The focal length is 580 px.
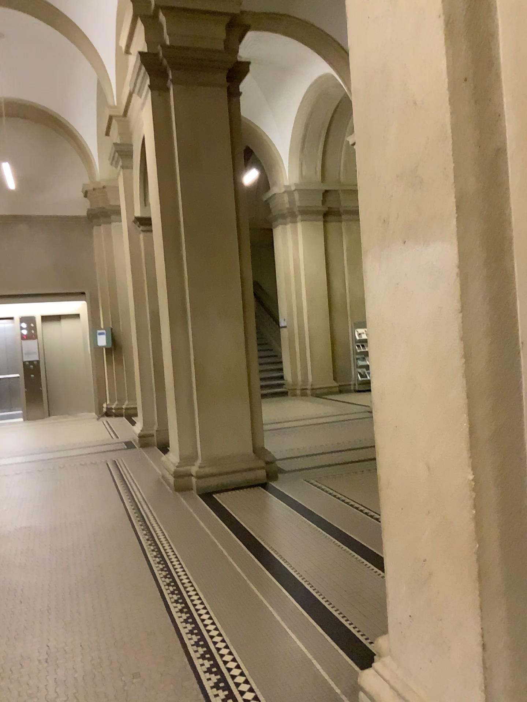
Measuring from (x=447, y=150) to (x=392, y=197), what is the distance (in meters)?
0.29

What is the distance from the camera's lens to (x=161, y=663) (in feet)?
8.73

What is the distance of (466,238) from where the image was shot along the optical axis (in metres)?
1.62

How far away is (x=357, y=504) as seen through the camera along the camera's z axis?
472 cm

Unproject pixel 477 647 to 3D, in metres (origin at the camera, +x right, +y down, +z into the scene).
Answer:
(0.62, 0.87, 1.68)

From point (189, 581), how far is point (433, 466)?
7.38 ft

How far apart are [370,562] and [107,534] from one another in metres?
2.01

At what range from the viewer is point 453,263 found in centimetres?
162

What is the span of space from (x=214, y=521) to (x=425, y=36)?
3823 millimetres

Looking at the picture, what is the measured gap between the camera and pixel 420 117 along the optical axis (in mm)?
1703

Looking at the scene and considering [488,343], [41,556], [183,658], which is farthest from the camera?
[41,556]

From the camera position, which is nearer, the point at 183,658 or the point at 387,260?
the point at 387,260

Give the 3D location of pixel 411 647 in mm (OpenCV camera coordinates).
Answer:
(502, 1021, 1959)

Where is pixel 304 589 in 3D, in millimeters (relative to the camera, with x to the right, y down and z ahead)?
(239, 1392, 3295)

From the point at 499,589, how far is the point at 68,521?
12.9 feet

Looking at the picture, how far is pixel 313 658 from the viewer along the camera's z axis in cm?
262

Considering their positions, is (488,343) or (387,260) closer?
(488,343)

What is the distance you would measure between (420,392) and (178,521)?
130 inches

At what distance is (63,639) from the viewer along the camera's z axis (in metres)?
2.92

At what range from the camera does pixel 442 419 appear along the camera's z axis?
1.72 m

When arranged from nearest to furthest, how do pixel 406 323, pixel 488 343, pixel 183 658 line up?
pixel 488 343 < pixel 406 323 < pixel 183 658

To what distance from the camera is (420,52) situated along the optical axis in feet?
5.52
